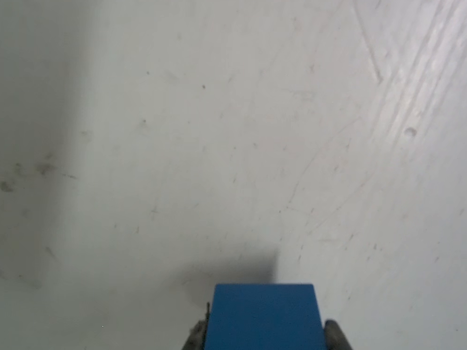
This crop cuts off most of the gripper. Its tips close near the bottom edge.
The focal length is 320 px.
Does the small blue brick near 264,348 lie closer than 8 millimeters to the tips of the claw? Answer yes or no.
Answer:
no
